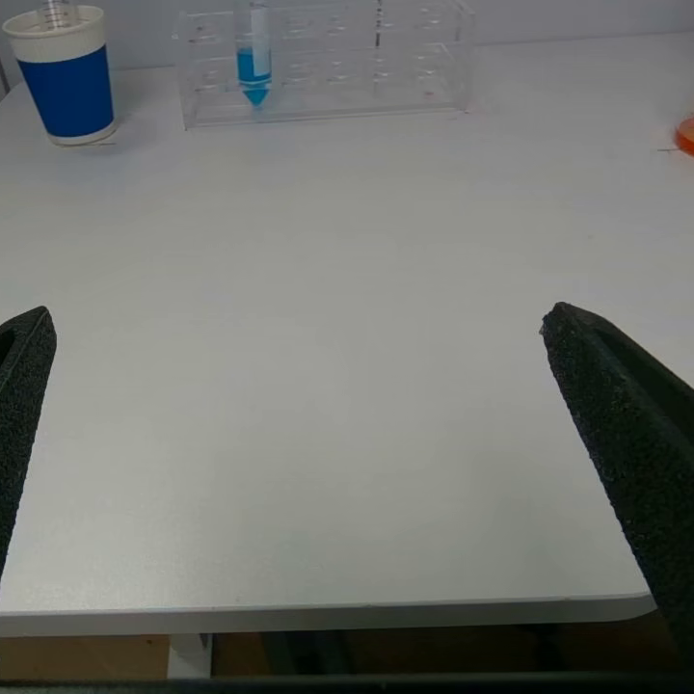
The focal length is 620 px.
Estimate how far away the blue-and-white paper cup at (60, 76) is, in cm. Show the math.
Real span ≈ 6.4 cm
Endpoints: (26, 81), (108, 71)
Span in the image = √((108 - 26)² + (81 - 71)²) = 83 px
Depth = focal length × real span / span in the image = 620 × 6.4 / 83 = 47.8 cm
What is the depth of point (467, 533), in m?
0.229
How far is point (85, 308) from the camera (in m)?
0.349
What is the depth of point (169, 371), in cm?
30.6
